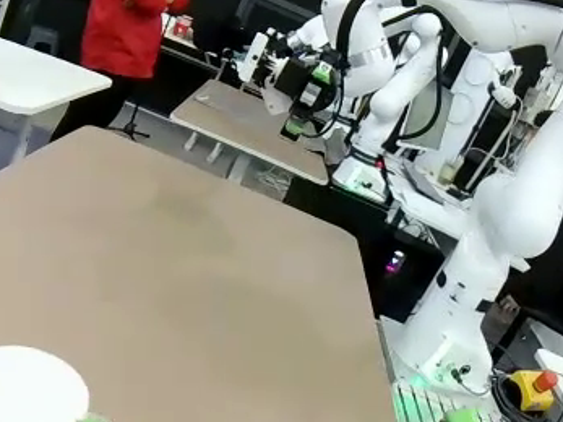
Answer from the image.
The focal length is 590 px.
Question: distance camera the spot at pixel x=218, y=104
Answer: 2.46 m

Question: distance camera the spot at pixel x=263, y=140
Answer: 2.19 m

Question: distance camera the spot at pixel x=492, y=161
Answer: 4.93 m

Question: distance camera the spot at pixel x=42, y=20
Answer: 4.83 m

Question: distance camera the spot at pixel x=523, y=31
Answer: 0.90 m

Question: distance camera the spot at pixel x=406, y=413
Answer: 0.92 m

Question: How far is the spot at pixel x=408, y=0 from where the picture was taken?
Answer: 0.94 m

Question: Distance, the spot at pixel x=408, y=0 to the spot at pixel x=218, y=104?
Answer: 1.60 m

